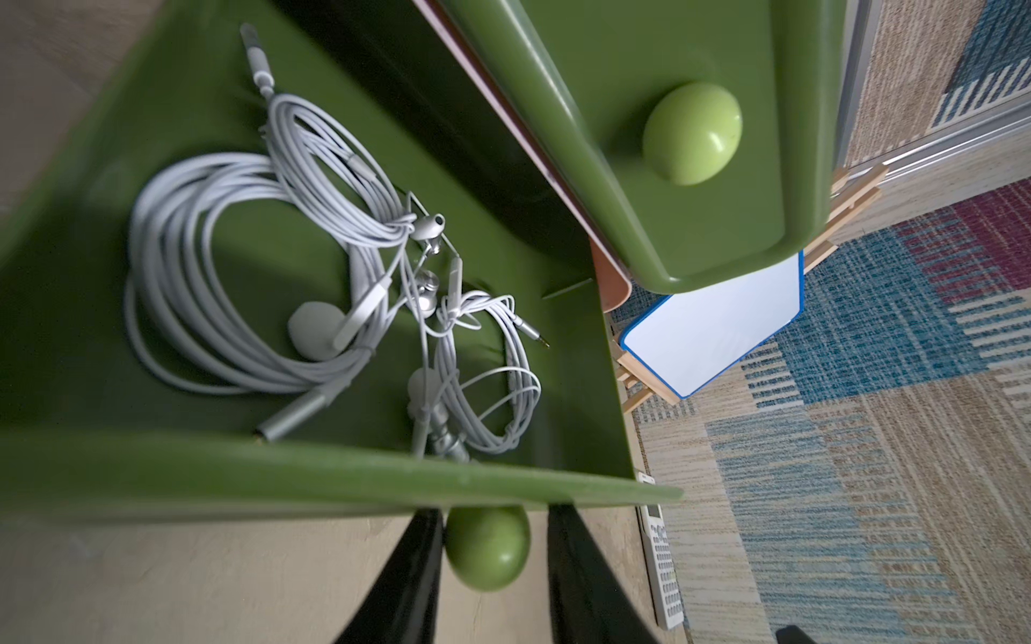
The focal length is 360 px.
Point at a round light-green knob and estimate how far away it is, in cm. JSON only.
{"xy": [692, 128], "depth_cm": 8.9}
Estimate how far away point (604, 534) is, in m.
0.395
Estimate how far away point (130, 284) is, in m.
0.079
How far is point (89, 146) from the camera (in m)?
0.080
